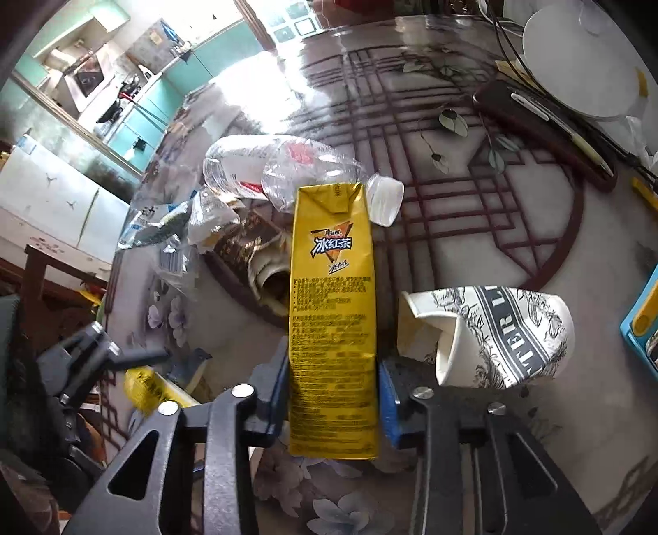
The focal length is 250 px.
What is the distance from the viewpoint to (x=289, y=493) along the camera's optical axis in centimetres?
13.7

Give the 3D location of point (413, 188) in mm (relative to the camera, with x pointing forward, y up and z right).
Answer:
(179, 69, 64)

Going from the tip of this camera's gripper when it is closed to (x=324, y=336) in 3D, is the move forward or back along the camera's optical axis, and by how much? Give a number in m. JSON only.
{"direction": "back", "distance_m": 0.027}

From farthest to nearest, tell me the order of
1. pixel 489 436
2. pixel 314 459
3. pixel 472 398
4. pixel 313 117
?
pixel 313 117 → pixel 314 459 → pixel 472 398 → pixel 489 436

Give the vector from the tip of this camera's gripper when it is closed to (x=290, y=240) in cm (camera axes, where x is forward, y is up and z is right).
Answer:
(3.5, 6.1, -2.7)

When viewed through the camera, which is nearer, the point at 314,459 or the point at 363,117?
the point at 314,459

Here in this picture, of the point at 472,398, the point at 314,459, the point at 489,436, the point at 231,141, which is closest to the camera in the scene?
the point at 489,436

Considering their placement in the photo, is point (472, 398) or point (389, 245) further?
point (389, 245)

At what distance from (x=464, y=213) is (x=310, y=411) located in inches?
6.28

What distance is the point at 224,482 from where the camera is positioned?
0.041 meters

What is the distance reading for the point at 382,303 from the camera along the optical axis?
0.162m

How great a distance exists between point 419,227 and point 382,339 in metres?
0.081

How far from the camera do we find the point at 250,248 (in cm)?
17.2

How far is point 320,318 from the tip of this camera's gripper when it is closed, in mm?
32

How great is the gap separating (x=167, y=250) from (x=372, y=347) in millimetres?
200

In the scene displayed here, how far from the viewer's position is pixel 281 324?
181mm

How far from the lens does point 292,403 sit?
3.77 inches

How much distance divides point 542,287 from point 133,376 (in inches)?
12.23

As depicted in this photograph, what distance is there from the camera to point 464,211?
0.528ft

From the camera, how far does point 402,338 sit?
0.144 m

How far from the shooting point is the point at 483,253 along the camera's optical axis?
0.148 m

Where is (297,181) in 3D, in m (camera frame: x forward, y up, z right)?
(0.166, 0.067, -0.022)

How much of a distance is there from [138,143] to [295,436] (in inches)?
94.40

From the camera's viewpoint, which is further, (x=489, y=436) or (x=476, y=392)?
(x=476, y=392)

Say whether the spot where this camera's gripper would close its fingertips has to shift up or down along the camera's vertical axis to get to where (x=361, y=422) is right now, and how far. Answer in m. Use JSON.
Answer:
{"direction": "down", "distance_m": 0.022}

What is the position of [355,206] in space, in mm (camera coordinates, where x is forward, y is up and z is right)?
(120, 35, 12)

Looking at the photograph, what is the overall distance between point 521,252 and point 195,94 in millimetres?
736
